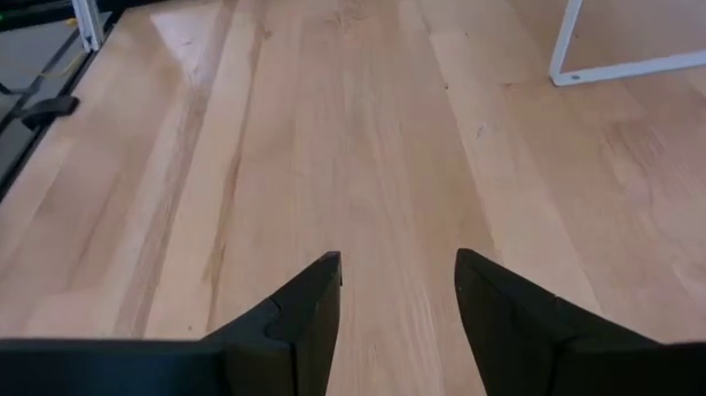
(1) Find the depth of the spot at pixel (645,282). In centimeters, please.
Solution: 20.8 centimeters
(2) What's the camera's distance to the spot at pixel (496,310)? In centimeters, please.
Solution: 7.7 centimeters
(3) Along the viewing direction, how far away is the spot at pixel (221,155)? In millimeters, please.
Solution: 334 millimeters
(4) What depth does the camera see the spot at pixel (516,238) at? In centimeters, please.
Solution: 23.8 centimeters
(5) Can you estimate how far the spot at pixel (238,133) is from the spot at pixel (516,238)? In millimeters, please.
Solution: 254 millimeters
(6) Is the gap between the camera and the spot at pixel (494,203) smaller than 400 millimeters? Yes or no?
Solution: yes
